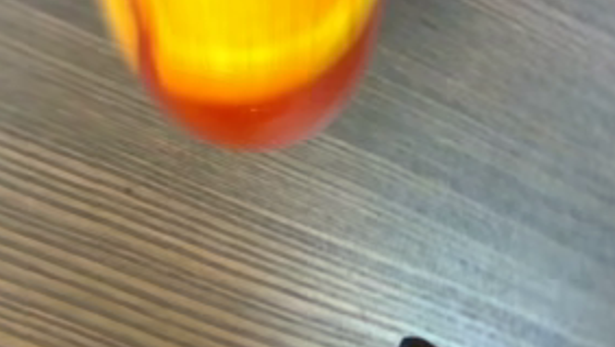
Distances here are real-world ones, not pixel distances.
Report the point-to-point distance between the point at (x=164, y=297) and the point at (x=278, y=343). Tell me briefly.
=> I get 4.8 centimetres.
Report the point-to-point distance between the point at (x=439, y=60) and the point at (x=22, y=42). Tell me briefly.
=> I get 12.7 centimetres.
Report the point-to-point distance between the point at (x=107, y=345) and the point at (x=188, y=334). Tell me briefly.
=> I get 3.4 centimetres.
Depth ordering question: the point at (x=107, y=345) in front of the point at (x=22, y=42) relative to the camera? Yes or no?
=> No
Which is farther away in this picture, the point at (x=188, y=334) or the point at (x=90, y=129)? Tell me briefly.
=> The point at (x=188, y=334), it's more distant.
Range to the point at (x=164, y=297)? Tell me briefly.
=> Its depth is about 26.7 centimetres.
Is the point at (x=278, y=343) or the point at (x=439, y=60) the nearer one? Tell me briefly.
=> The point at (x=439, y=60).
